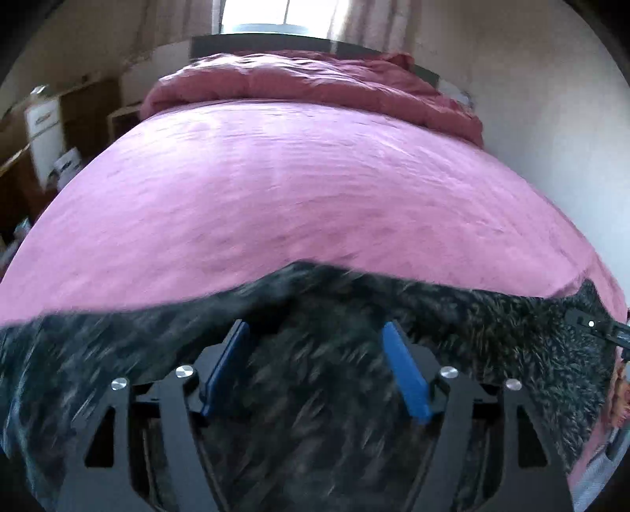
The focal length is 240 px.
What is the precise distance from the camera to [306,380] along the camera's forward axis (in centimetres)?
12.0

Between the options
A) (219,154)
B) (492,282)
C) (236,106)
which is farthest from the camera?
(236,106)

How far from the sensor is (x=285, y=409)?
0.107m

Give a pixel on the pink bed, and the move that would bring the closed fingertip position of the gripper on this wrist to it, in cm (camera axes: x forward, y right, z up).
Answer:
[299,189], offset (12.4, -1.5, 11.6)

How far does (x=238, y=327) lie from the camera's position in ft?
0.367

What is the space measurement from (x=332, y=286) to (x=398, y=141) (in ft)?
1.742

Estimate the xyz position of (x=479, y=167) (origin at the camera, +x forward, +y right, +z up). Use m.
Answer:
(0.579, 0.512, 0.302)

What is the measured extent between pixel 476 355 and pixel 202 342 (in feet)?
0.593

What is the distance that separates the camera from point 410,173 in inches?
14.25

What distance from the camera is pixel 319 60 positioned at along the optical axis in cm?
108.7

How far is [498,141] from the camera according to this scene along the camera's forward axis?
146.7 cm

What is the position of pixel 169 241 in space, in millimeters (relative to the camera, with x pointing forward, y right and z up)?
(175, -120, 20)

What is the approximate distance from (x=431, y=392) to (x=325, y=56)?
169.8cm

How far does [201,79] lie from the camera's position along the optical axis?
0.627 m

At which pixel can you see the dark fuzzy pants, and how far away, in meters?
(307, 299), 0.149 meters

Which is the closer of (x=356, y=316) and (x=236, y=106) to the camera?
(x=356, y=316)

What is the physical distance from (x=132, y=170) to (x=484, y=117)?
2.560 meters

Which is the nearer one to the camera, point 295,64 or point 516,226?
point 516,226

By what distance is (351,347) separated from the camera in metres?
0.136
